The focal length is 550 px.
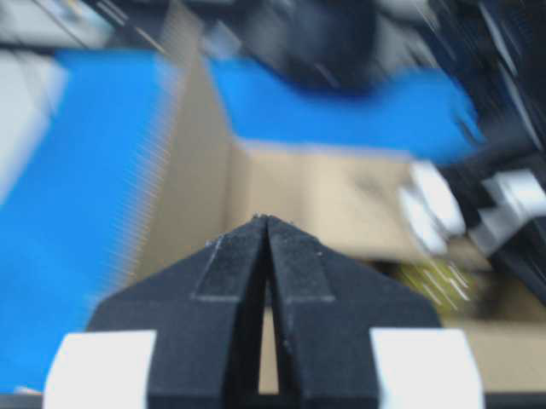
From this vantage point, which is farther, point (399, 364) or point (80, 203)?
point (80, 203)

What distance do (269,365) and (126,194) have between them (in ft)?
0.885

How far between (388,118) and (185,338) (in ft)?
1.647

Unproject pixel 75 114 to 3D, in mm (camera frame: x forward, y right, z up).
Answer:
(573, -201, 101)

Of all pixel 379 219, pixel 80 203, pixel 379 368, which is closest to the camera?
pixel 379 368

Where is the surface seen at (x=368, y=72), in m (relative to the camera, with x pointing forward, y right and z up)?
(0.571, 0.102, 0.145)

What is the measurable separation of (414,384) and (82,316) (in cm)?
35.8

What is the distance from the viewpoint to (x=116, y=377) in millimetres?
78

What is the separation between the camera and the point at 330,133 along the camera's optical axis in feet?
1.767

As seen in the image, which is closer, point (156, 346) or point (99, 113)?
point (156, 346)

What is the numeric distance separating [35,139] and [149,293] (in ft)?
1.617

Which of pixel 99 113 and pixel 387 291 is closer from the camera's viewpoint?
pixel 387 291

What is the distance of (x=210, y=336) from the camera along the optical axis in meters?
0.084

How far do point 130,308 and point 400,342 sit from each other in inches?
1.77

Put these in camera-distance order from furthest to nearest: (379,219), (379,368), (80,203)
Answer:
(80,203) > (379,219) > (379,368)

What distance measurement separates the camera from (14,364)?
14.54 inches

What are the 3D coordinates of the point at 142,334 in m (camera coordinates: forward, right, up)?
(0.085, -0.019, -0.019)

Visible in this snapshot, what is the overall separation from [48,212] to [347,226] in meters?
0.269

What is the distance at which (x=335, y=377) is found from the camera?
0.259ft

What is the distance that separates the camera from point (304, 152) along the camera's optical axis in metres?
0.401

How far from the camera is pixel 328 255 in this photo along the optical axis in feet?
0.400

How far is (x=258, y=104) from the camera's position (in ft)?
1.869

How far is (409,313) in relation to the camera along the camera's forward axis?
0.292ft
